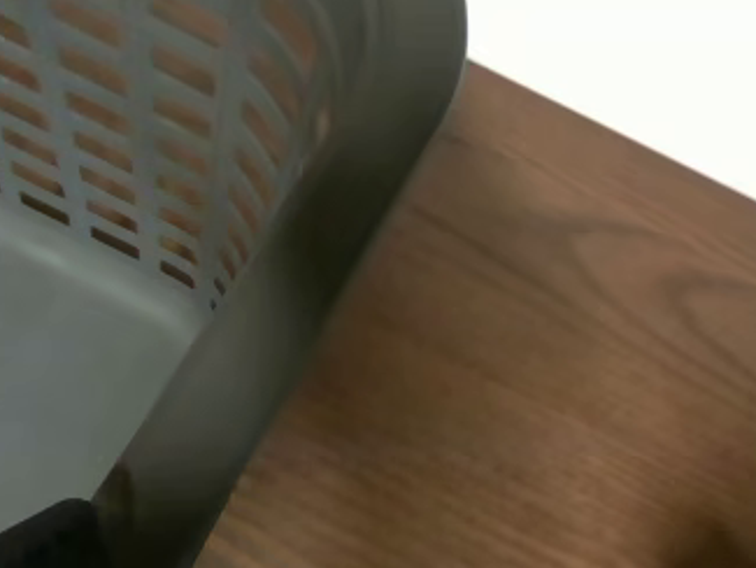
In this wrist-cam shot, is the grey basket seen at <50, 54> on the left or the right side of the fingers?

Left

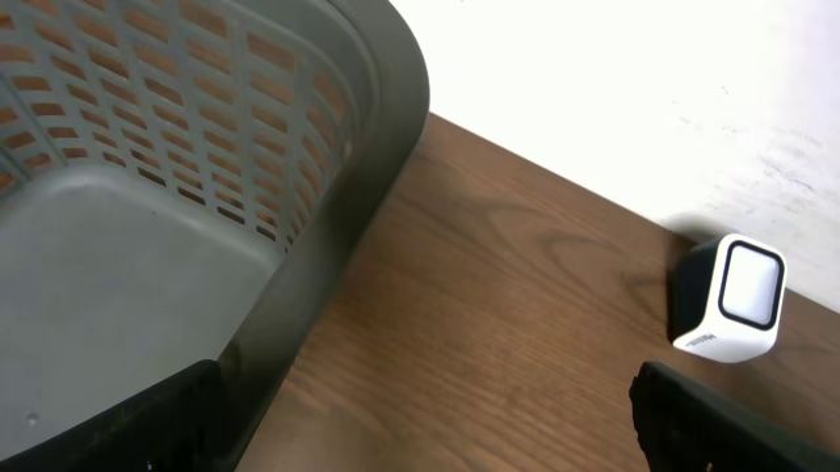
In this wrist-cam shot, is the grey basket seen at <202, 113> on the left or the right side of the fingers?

Left

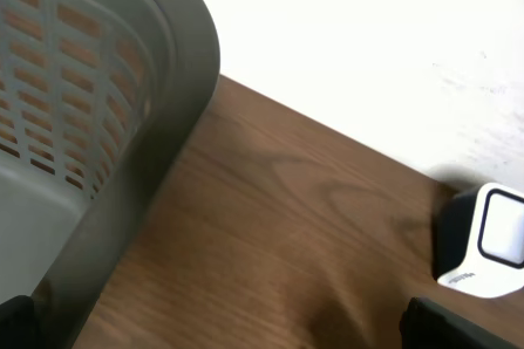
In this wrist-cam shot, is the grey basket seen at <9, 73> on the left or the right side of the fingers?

Left

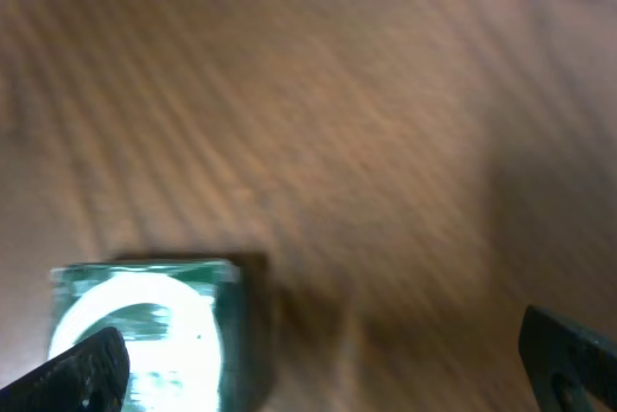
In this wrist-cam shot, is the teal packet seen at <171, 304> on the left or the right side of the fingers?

Left

